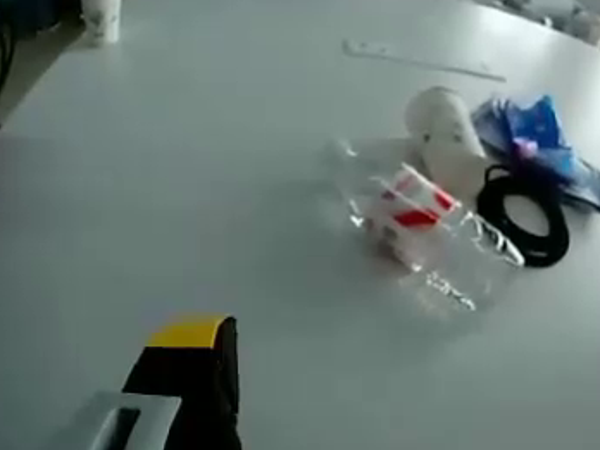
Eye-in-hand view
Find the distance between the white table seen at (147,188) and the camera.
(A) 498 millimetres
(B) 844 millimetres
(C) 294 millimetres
(C) 294 millimetres
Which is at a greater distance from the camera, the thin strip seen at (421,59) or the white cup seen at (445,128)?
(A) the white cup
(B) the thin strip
(B) the thin strip
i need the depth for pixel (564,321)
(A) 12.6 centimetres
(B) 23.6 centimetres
(B) 23.6 centimetres
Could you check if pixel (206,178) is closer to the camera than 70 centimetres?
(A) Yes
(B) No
(A) Yes
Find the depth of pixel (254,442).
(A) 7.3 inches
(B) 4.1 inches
(A) 7.3 inches
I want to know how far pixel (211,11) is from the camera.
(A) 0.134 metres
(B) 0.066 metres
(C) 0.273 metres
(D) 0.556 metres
(D) 0.556 metres
